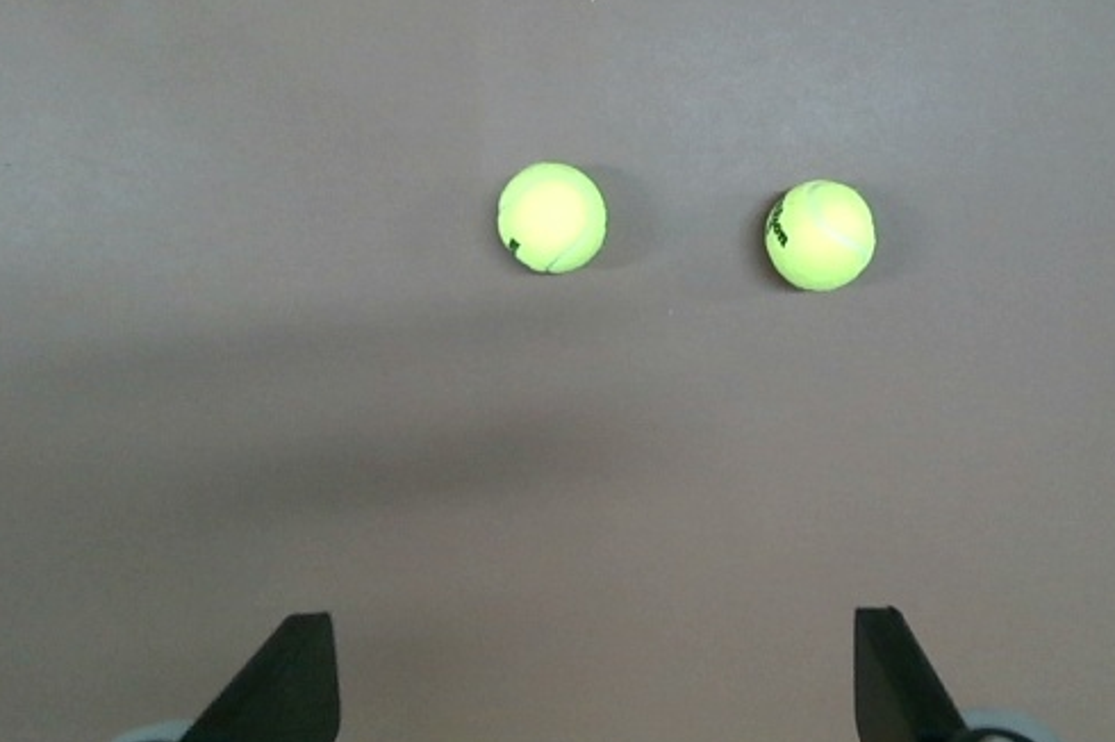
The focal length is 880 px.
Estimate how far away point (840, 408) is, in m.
0.60
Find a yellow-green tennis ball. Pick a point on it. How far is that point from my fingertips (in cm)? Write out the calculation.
Where the fingertips would meet: at (595, 624), depth ≈ 16.4 cm
Yellow-green tennis ball: at (549, 210), depth ≈ 52.0 cm
Forward = object depth - fingertip depth = 52.0 - 16.4 = 35.6 cm
Right of the fingertips ≈ -5.1 cm
Down from the fingertips ≈ -11.5 cm
Distance = sqrt(forward^2 + right^2 + down^2) = sqrt(35.6^2 + (-5.1)^2 + (-11.5)^2) = 37.8 cm
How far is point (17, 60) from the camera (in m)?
0.56
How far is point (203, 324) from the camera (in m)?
0.58
